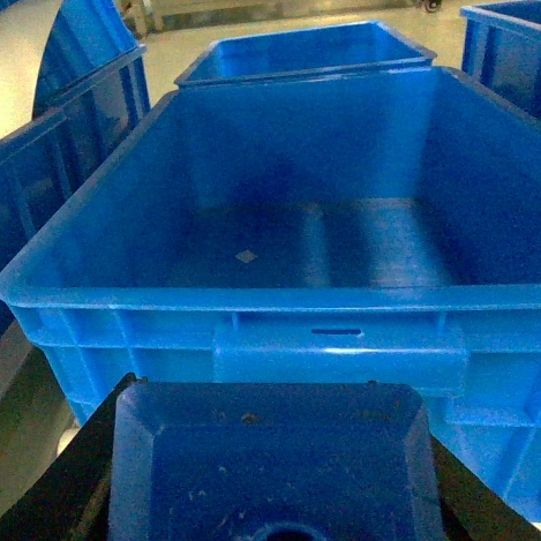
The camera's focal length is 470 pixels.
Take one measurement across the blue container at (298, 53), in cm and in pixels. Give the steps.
True span ≈ 32.0 cm
Edge pixels: (192, 64), (413, 42)
Apparent span = sqrt((413 - 192)^2 + (64 - 42)^2) = 222 px
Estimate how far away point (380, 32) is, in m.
0.801
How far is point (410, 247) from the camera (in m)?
0.495
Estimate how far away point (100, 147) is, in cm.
72.7
